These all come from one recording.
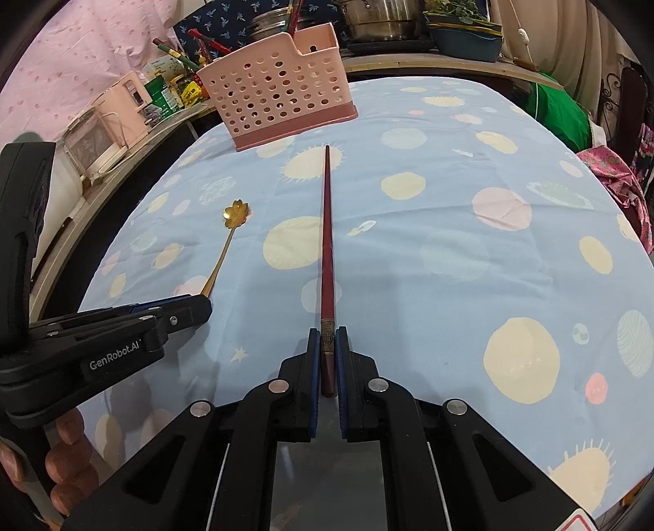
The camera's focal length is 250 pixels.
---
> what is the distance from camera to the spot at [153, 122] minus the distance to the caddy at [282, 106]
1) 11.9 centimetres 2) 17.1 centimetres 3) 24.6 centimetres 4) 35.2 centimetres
4) 35.2 centimetres
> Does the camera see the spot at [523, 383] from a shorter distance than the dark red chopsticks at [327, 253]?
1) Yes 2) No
1) Yes
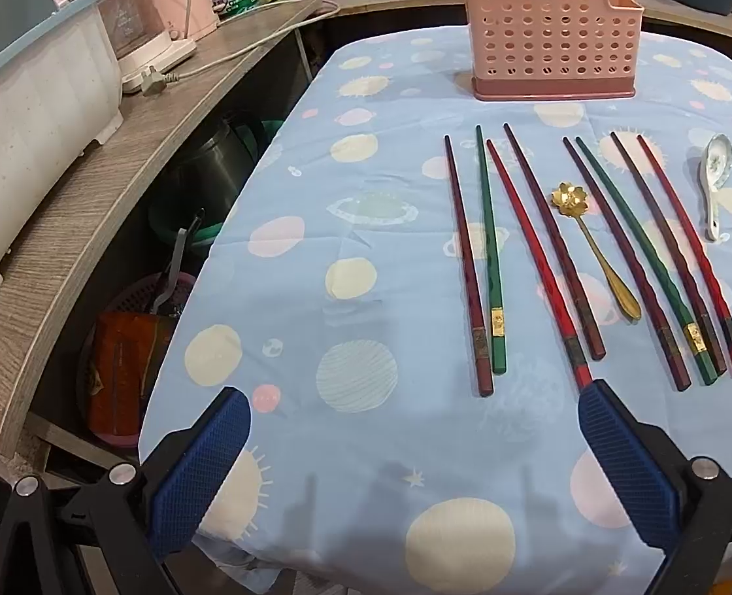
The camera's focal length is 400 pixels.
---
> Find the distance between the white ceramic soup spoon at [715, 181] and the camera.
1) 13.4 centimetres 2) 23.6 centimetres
2) 23.6 centimetres
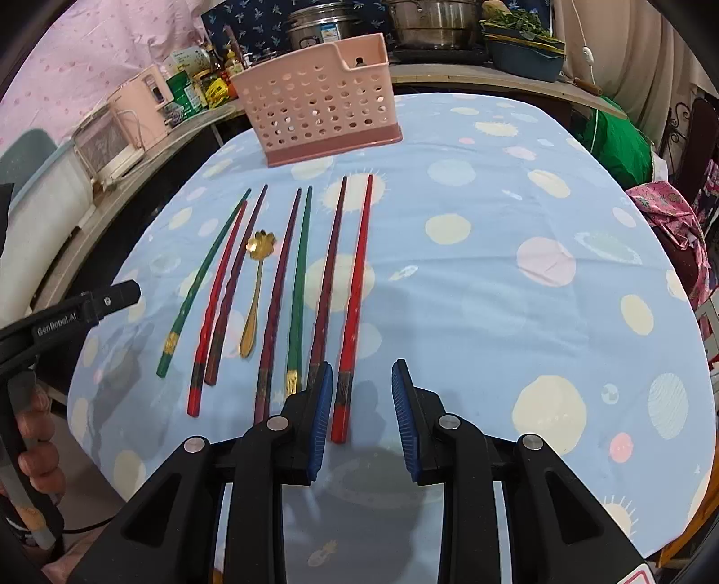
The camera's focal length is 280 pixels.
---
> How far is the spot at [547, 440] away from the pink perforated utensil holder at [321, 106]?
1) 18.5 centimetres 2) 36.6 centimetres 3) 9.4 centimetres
2) 36.6 centimetres
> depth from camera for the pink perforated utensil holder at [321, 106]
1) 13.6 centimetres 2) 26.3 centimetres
2) 26.3 centimetres
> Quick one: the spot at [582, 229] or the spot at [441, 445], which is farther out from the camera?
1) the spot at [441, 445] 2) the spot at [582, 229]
2) the spot at [582, 229]
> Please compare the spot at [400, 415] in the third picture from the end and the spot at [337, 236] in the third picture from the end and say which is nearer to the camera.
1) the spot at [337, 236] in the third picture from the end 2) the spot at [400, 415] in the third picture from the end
2) the spot at [400, 415] in the third picture from the end
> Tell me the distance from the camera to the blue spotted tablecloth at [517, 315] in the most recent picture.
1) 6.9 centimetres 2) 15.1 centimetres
2) 15.1 centimetres
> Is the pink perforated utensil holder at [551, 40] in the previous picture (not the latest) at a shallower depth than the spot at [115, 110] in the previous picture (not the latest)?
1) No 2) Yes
2) Yes
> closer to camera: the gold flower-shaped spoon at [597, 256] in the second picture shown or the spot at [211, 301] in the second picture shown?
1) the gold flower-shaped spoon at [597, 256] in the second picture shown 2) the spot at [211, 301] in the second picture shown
1) the gold flower-shaped spoon at [597, 256] in the second picture shown
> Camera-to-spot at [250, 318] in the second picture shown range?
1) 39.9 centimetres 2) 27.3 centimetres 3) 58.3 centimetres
2) 27.3 centimetres
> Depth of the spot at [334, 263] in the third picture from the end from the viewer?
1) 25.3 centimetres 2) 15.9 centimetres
2) 15.9 centimetres
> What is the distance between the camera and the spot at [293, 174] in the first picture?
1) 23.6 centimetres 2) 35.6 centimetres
1) 23.6 centimetres
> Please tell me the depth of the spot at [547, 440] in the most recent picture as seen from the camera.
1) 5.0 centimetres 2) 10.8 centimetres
2) 10.8 centimetres
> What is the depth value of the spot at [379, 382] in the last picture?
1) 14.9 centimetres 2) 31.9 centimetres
1) 14.9 centimetres
